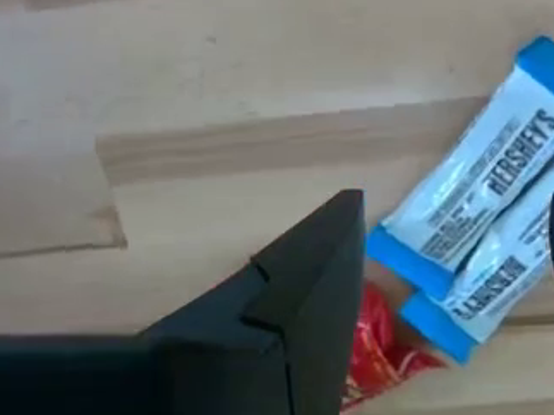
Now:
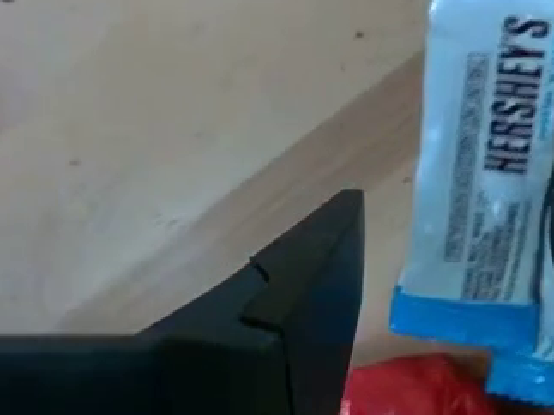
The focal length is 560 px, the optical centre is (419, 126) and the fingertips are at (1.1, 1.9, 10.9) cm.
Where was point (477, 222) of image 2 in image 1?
[459, 209]
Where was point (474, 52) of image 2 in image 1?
[514, 118]
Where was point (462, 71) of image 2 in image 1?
[502, 124]
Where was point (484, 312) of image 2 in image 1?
[427, 264]
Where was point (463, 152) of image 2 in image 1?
[476, 166]
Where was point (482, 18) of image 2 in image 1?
[528, 101]
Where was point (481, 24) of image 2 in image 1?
[525, 104]
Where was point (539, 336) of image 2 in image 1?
[449, 292]
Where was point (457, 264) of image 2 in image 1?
[432, 228]
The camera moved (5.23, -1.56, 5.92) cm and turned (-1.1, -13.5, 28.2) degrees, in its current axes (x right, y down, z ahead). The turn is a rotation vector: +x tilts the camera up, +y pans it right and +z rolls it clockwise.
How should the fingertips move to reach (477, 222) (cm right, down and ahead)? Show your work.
Match in image 1: (459, 209)
Lens distortion: small
Without the rotation = (459, 209) rotated by (1.1, 13.5, -28.2) degrees = (625, 139)
Disparity in x = 625 - 477 = 148 px
Pixels from centre = 625 - 419 = 206 px
Depth = (focal length · move right - pixels from centre · move ahead) / disparity = (560 · 5.23 - 206 · 5.92) / 148 = (2928.8 - 1219.52) / 148 = 1709.28 / 148 = 11.5 cm
Right of the camera = (x - centre x) · depth / focal length = (477 - 419) · 11.5 / 560 = 1.2 cm
Down from the camera = (y - centre y) · depth / focal length = (222 - 126) · 11.5 / 560 = 2.0 cm
Offset = (right, down, depth) - fingertips = (1.2, 2.0, 11.5) - (1.1, 1.9, 10.9) = (0.1, 0.1, 0.6) cm
Between the fingers? maybe
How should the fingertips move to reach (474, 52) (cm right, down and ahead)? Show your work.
Match in image 1: (514, 118)
Lens distortion: small
Without the rotation = (514, 118) rotated by (1.1, 13.5, -28.2) degrees = (633, 26)
Disparity in x = 633 - 474 = 159 px
Pixels from centre = 633 - 419 = 214 px
Depth = (focal length · move right - pixels from centre · move ahead) / disparity = (560 · 5.23 - 214 · 5.92) / 159 = (2928.8 - 1266.88) / 159 = 1661.92 / 159 = 10.5 cm
Right of the camera = (x - centre x) · depth / focal length = (474 - 419) · 10.5 / 560 = 1.0 cm
Down from the camera = (y - centre y) · depth / focal length = (52 - 126) · 10.5 / 560 = -1.4 cm
Offset = (right, down, depth) - fingertips = (1.0, -1.4, 10.5) - (1.1, 1.9, 10.9) = (-0.1, -3.3, -0.4) cm
Between the fingers? no
